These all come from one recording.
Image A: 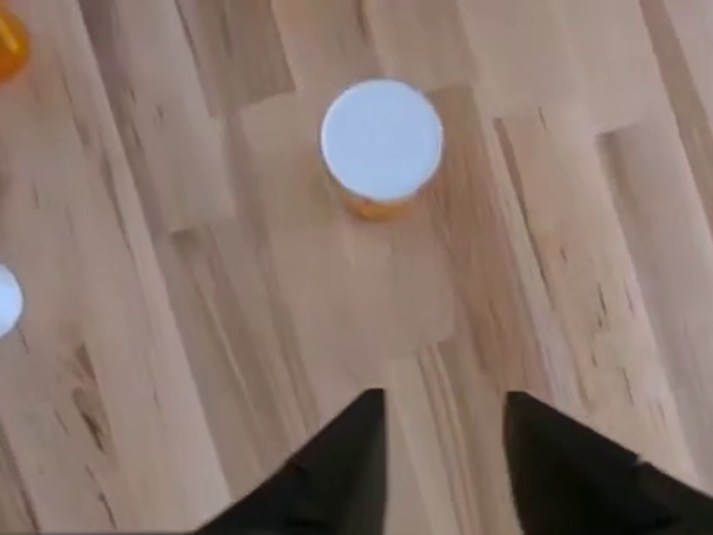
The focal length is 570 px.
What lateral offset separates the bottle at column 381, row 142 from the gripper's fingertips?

1.7 cm left

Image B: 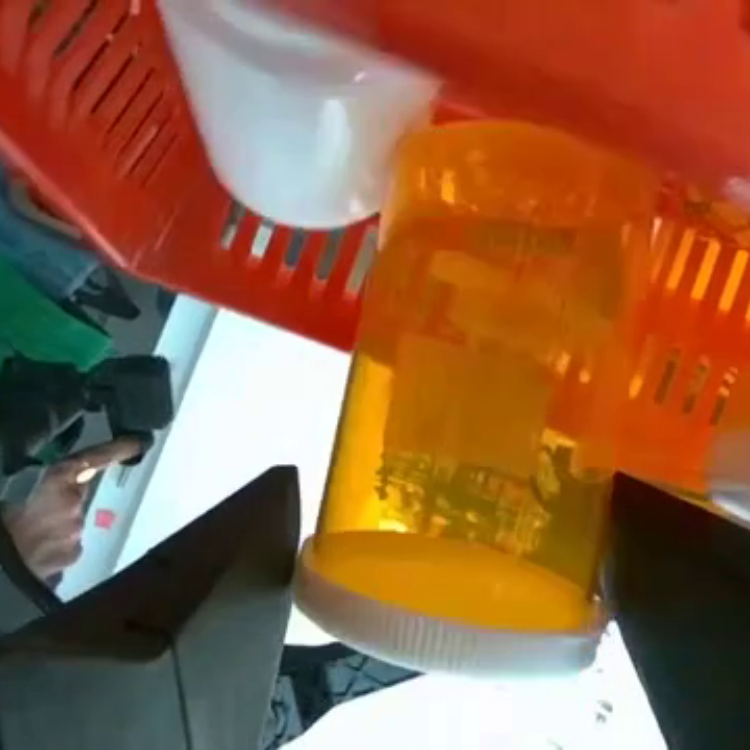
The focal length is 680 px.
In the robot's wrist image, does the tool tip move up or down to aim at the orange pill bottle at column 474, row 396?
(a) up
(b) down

a

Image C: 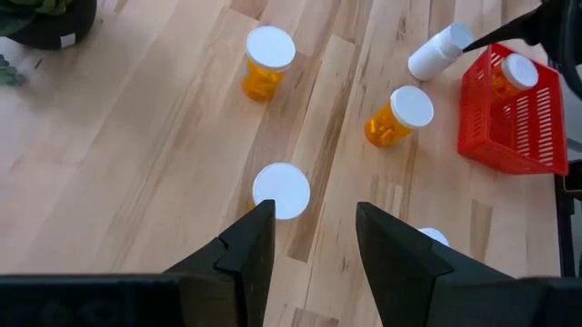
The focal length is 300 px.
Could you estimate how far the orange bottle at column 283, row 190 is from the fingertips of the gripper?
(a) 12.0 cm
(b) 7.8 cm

a

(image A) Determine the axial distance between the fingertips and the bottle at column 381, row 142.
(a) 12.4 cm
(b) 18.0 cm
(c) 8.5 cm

a

